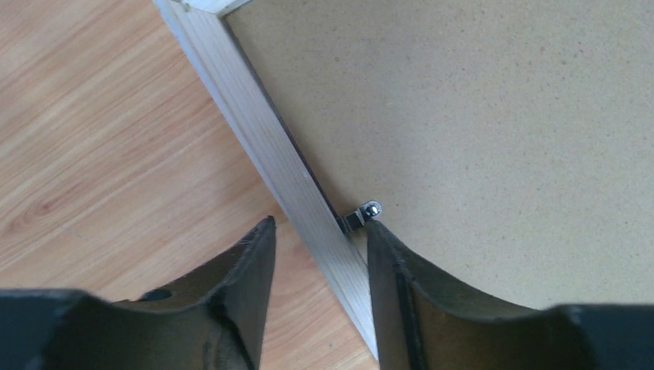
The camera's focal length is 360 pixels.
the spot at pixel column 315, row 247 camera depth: 0.157 m.
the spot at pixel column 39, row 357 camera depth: 0.030 m.
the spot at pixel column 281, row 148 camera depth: 0.147 m.
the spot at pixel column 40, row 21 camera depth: 0.124 m.
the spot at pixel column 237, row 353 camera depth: 0.082 m.
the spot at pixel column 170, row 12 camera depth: 0.126 m.
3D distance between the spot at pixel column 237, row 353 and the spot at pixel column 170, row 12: 0.115 m.
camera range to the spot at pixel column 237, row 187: 0.151 m.
